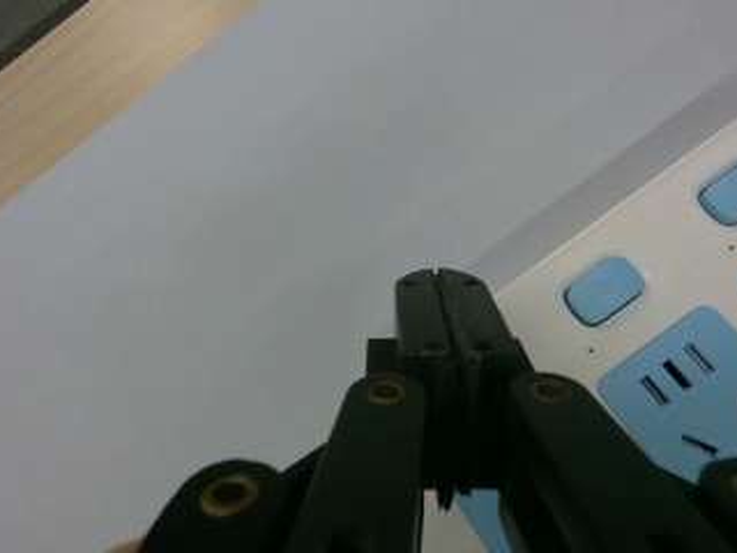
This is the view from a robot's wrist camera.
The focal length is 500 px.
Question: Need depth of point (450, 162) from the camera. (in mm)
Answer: 174

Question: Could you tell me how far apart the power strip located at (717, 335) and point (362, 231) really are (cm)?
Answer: 10.9

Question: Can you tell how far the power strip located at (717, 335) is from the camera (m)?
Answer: 0.112

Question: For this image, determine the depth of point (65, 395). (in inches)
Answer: 7.4

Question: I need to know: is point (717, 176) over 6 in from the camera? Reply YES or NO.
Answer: NO

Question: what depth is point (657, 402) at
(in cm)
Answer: 11.2

